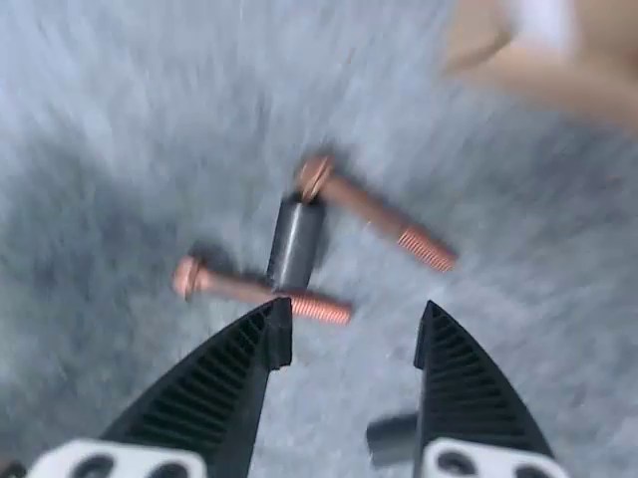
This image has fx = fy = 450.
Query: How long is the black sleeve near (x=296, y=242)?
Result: Around 36 millimeters.
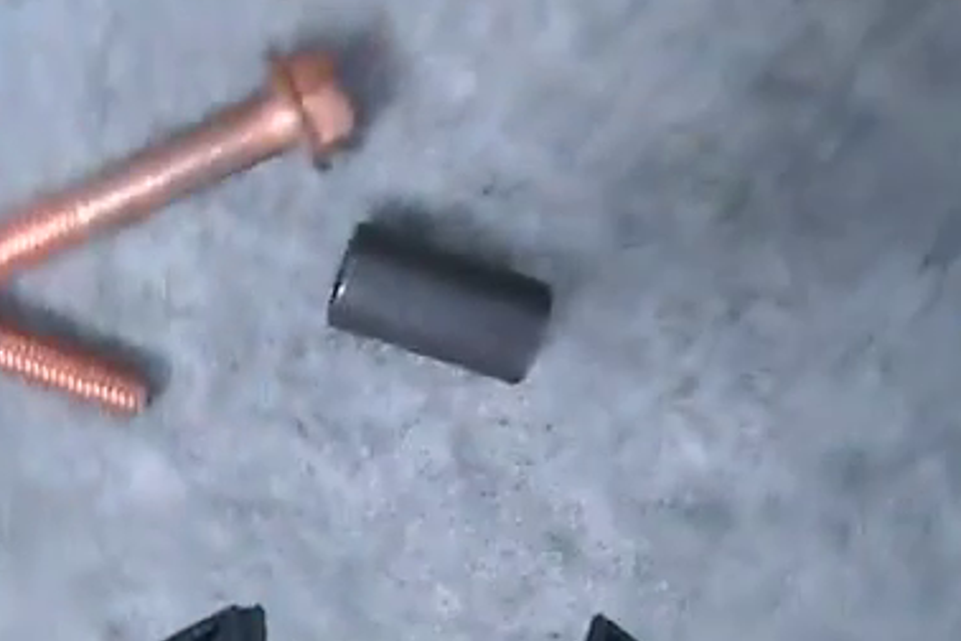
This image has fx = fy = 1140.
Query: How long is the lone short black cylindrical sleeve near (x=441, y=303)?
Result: Around 35 millimeters.
